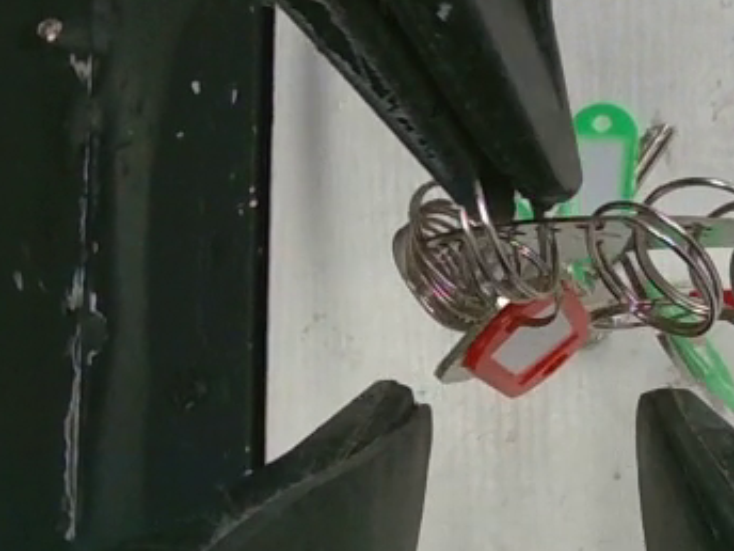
Q: distance between pixel (581, 526) and pixel (621, 502), in millimetres? Format: JSON
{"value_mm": 14}

How far off is pixel (621, 502) from whoever took this picture, in millimetres? Format: JSON
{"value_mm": 263}

So is pixel (538, 45) further from the camera than 200 mm, would you say? Format: JSON
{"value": false}

Judging by depth only, is pixel (348, 485) nearer to the viewer than pixel (158, 282)? Format: JSON
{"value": true}

How far into the scene is pixel (581, 526), counting from the camera, in millimetres? Format: JSON
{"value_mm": 266}

